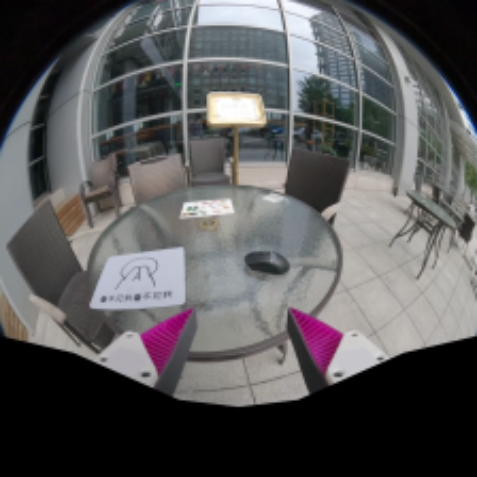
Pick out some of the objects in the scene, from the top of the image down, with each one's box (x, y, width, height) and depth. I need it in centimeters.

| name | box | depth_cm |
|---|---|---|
| gold sign stand | [207, 92, 59, 93] | 111.7 |
| black metal chair | [190, 138, 40, 47] | 250.2 |
| black metal chair | [285, 149, 64, 75] | 128.3 |
| brown wicker chair | [79, 153, 42, 75] | 234.7 |
| brown wicker chair | [128, 153, 59, 51] | 142.8 |
| small round metal table | [87, 185, 256, 177] | 36.8 |
| white printed card | [179, 198, 55, 21] | 78.0 |
| white printed card | [89, 247, 96, 64] | 43.4 |
| black computer mouse | [245, 251, 45, 24] | 45.5 |

